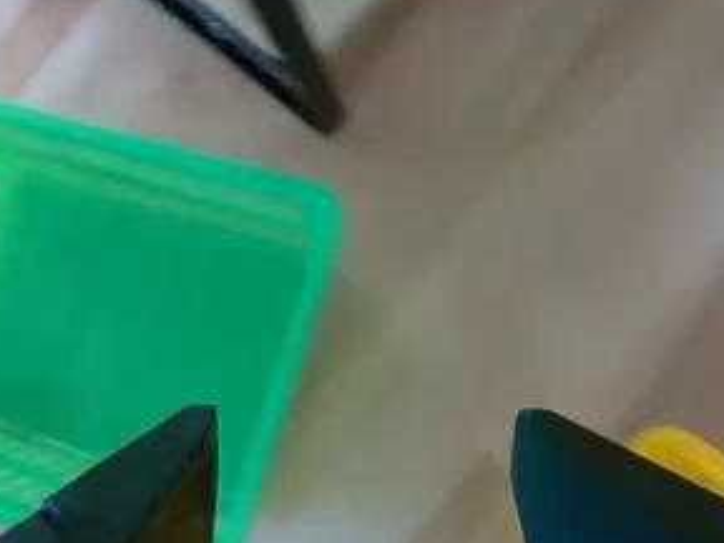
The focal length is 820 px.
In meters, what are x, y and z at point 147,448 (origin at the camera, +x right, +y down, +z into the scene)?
(-0.024, 0.020, 0.088)

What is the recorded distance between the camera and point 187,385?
0.268 m

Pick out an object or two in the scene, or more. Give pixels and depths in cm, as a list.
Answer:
- green basket (54, 325): 27.9 cm

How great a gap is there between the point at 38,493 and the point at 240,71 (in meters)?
0.154

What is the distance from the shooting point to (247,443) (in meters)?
0.261

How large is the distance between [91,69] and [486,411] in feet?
0.607

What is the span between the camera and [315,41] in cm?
21.4

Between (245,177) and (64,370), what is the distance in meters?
0.110

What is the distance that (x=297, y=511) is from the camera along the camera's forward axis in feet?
0.841

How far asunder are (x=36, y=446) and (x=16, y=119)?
4.38 inches

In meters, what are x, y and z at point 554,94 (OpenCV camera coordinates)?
(0.060, -0.056, 0.265)

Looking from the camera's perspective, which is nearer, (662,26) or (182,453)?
(182,453)

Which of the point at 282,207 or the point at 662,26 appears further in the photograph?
the point at 662,26

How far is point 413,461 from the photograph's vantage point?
0.832ft

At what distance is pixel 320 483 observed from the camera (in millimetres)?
257

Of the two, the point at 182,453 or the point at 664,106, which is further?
the point at 664,106

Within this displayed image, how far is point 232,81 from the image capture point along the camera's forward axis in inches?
11.19

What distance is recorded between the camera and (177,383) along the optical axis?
268 mm
